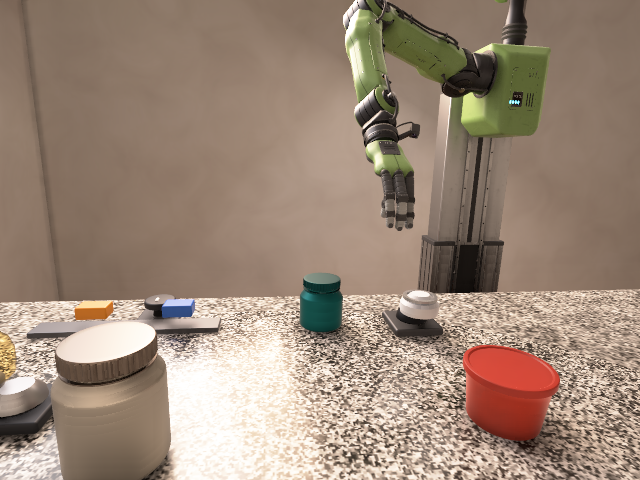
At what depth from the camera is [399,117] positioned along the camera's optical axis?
288.2 centimetres

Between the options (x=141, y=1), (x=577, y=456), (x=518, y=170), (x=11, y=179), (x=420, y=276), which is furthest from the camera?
(x=518, y=170)

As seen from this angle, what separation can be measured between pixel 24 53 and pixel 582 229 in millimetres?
4393

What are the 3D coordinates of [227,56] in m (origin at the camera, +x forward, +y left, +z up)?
(2.637, 0.640, 1.270)

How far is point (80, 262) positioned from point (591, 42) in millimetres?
4222

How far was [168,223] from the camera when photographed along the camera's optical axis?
283.0cm

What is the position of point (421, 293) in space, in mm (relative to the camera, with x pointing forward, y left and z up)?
(679, -181, -95)

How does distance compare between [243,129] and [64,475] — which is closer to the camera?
[64,475]

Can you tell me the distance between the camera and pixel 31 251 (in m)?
2.517

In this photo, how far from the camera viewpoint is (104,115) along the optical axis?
2618mm

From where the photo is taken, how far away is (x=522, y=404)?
1.368 ft

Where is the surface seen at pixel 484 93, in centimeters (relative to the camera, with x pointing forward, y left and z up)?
(107.5, -46.4, 41.3)

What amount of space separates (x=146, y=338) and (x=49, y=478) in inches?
6.36

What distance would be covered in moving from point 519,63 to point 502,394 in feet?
3.126

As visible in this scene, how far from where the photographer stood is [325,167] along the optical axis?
9.485 ft

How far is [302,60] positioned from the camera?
270.6cm

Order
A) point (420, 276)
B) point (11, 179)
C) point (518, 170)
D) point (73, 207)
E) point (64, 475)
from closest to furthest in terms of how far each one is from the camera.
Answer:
1. point (64, 475)
2. point (420, 276)
3. point (11, 179)
4. point (73, 207)
5. point (518, 170)

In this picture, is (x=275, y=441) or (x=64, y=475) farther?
(x=275, y=441)

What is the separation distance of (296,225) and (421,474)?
2.615 m

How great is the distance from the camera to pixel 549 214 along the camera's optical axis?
3.222 m

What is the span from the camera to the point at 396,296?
874 millimetres

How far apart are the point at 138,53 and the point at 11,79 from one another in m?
0.754

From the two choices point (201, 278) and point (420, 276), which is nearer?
point (420, 276)
